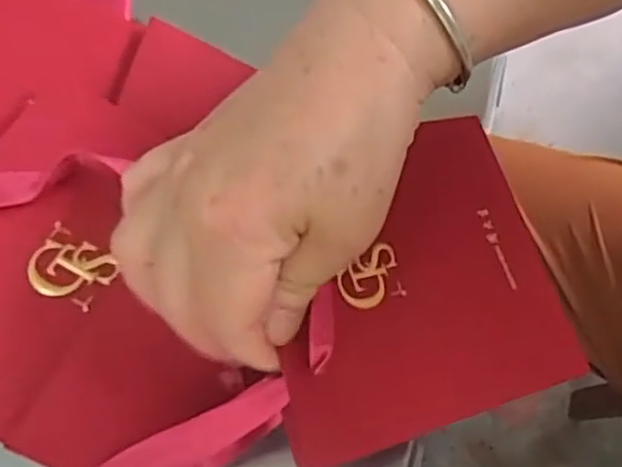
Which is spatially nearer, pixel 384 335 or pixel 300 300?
pixel 300 300

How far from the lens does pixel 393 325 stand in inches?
11.07

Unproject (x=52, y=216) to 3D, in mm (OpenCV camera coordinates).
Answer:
(-103, -5, 298)

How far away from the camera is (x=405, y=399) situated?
267 millimetres

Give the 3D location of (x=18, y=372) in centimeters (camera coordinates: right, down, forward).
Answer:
(-11.2, 5.6, 27.9)

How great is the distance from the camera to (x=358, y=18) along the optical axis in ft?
0.737

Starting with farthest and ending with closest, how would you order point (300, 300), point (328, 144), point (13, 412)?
point (13, 412), point (300, 300), point (328, 144)

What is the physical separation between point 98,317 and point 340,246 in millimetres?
120

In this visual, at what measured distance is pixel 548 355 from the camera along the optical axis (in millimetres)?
287

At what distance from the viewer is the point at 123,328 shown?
0.961 feet

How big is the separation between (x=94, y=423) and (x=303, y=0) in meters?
0.489

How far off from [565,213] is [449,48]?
27.9 centimetres

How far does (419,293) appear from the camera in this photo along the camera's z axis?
0.291 metres

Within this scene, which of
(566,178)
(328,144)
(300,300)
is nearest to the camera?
(328,144)

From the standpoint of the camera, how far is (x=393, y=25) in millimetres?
221

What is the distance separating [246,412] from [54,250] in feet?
0.344

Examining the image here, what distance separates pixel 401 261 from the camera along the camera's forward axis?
0.294 m

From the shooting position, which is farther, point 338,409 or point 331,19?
point 338,409

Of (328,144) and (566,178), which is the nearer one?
(328,144)

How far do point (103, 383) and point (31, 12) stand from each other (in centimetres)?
18.1

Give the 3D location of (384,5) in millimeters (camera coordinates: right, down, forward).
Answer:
(25, -73, 223)

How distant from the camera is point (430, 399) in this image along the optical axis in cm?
26.9

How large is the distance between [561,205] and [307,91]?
0.308 metres
